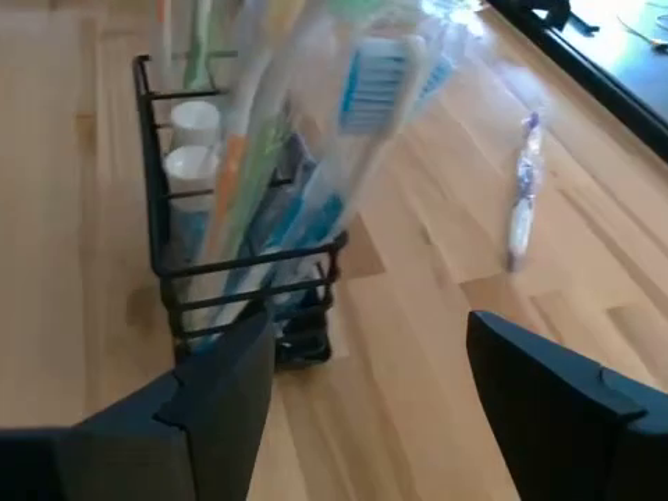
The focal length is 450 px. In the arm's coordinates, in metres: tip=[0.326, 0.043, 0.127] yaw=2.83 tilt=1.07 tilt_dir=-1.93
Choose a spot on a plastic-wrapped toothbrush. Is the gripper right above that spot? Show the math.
Plastic-wrapped toothbrush: at (529, 164)
Going straight down, the gripper lands at: (333, 481)
Offset right in the picture ≈ 0.168 m
Offset up in the picture ≈ 0.252 m
Picture right, in the arm's axes = (cos(yaw), sin(yaw)) = (cos(2.83), sin(2.83)) = (-0.952, 0.307)
Picture up, in the arm's axes = (-sin(yaw), cos(yaw)) = (-0.307, -0.952)
Move = offset right * picture right + offset up * picture up = 0.168 * (-0.952, 0.307) + 0.252 * (-0.307, -0.952) = (-0.237, -0.188) m
New position = tip + move = (0.326, 0.043) + (-0.237, -0.188) = (0.089, -0.145) m
Length of the move = sqrt((-0.237)^2 + (-0.188)^2) = 0.303 m
Lined up (within 0.02 m)? 0.303 >= 0.02, so no
